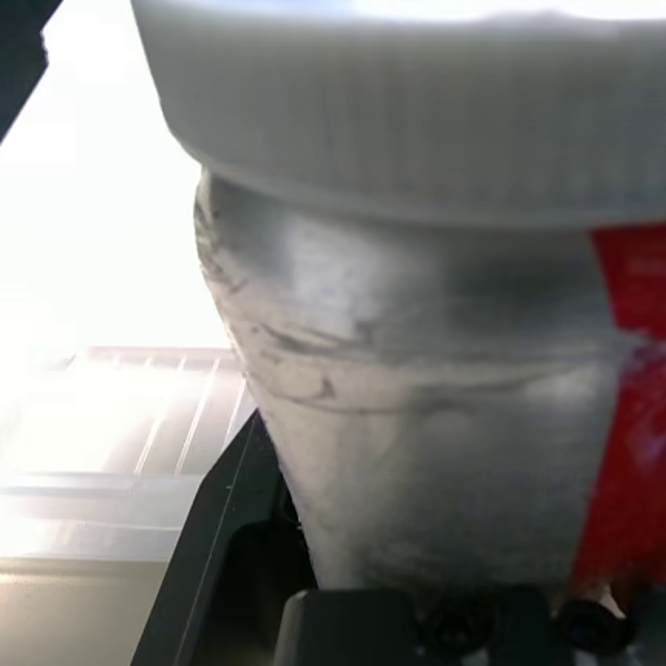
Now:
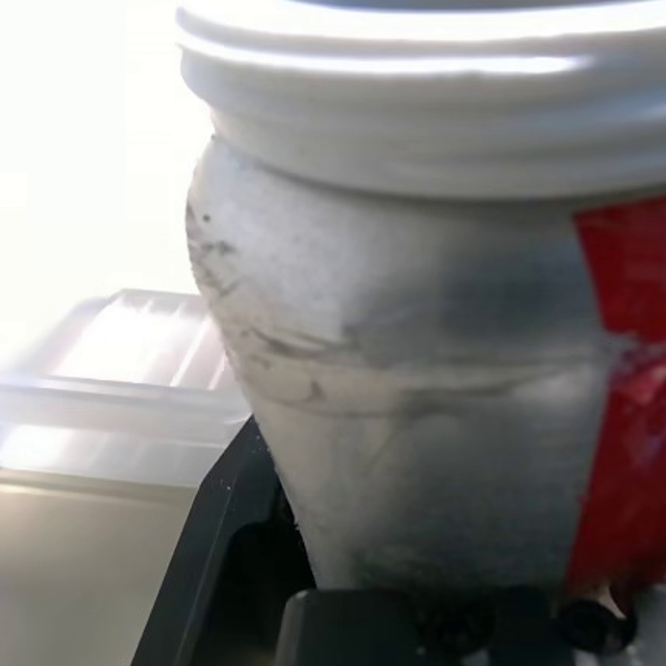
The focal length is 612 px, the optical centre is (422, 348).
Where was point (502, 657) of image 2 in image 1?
on the gripper
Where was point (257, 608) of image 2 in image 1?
on the gripper
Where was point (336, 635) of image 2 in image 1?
on the gripper
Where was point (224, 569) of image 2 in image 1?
on the gripper
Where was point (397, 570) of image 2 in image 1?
on the gripper
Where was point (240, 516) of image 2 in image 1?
on the gripper
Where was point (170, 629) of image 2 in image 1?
on the gripper
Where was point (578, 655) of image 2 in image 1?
on the gripper
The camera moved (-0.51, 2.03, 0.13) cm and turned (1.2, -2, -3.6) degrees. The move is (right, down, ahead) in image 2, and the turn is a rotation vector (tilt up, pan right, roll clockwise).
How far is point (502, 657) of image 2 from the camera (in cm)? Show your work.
In image 1: it moves with the camera, so can't triangulate
Estimated depth ≈ 5.6 cm
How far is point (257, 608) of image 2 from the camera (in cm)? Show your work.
In image 1: it moves with the camera, so can't triangulate
Estimated depth ≈ 8.0 cm
